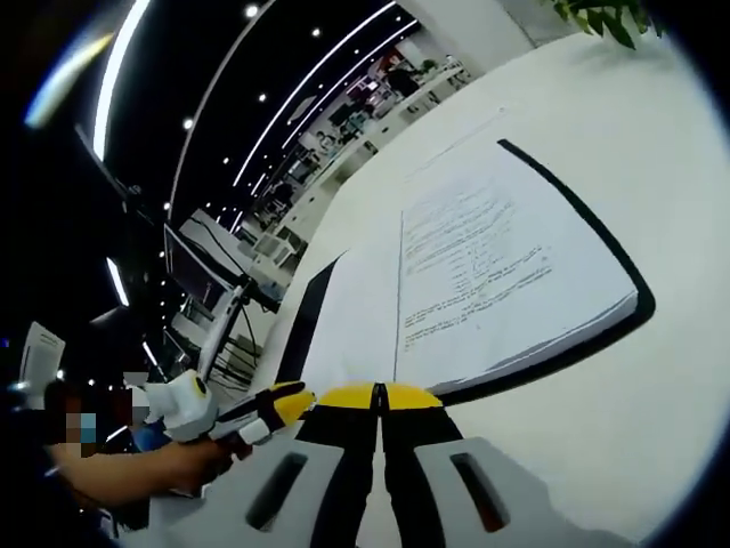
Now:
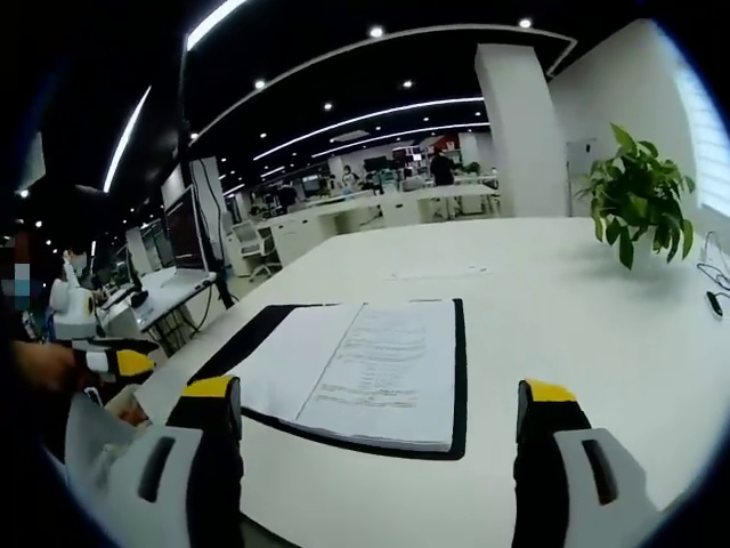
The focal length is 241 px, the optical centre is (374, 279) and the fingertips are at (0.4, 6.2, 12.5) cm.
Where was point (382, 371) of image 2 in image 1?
[474, 253]
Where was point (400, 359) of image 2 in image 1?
[487, 224]
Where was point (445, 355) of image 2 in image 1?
[539, 186]
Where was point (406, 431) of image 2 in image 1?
[566, 312]
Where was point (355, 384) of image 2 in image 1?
[447, 291]
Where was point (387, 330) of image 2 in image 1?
[448, 206]
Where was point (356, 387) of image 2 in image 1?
[452, 294]
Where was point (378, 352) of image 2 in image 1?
[452, 235]
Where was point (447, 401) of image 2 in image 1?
[587, 233]
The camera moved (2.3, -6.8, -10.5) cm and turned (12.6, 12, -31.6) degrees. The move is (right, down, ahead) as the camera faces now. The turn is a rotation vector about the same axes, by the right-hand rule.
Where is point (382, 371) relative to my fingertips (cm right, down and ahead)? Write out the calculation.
Same point in image 1: (474, 253)
Lens distortion: too large to triangulate
Depth by eye ~ 30.8 cm
Right of the camera ~ 1.1 cm
Down from the camera ~ 12.3 cm
Offset = (right, down, depth) - fingertips = (1.1, 12.3, 30.8) - (0.4, 6.2, 12.5) = (0.7, 6.1, 18.3) cm
Between the fingers? no
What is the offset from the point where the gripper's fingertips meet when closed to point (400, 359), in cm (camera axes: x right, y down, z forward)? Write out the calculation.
Same point in image 1: (487, 224)
Lens distortion: too large to triangulate
Depth by eye ~ 32.5 cm
Right of the camera ~ 3.7 cm
Down from the camera ~ 11.1 cm
Offset = (right, down, depth) - fingertips = (3.7, 11.1, 32.5) - (0.4, 6.2, 12.5) = (3.3, 4.9, 20.0) cm
Between the fingers? no
